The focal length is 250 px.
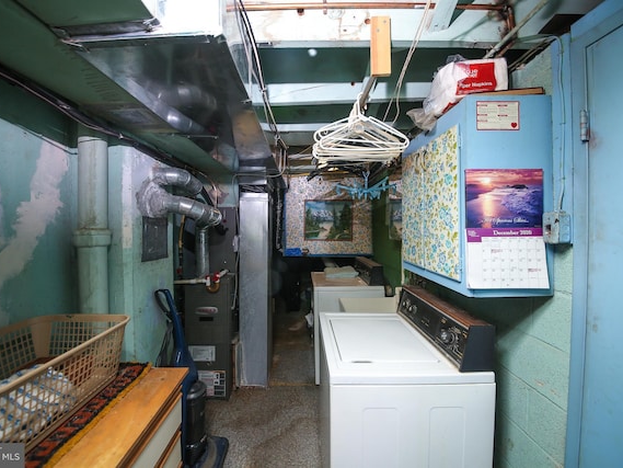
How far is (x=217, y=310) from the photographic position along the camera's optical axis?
7.45 feet

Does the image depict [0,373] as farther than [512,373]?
No

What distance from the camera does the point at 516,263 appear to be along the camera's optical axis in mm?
983

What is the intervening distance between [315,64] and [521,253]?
1.28 meters

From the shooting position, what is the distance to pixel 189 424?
1542 mm

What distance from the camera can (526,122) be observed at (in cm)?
99

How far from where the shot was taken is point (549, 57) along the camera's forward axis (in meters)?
0.99

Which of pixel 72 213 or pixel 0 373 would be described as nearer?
pixel 0 373

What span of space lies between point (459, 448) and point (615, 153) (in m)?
1.17

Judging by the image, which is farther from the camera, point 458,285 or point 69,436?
point 458,285

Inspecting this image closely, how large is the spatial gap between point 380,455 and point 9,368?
1.47m

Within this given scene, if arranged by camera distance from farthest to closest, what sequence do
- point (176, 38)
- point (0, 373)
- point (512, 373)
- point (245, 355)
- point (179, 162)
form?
point (245, 355) > point (179, 162) > point (512, 373) > point (0, 373) > point (176, 38)

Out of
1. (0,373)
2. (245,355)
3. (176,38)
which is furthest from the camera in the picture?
(245,355)

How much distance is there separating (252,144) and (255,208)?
100 cm

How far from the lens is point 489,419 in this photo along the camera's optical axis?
1050 mm

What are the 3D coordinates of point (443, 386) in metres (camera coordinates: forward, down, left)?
(1.04, 0.61, -0.52)

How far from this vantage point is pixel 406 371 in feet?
3.48

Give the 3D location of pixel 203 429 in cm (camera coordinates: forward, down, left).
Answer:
(163, 129, 72)

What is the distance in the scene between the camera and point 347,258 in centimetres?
375

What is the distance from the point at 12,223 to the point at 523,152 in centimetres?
202

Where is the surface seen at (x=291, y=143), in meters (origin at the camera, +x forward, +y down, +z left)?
(2.29, -0.83, 0.19)

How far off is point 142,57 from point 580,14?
147 centimetres

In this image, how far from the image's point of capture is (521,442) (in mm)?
1126
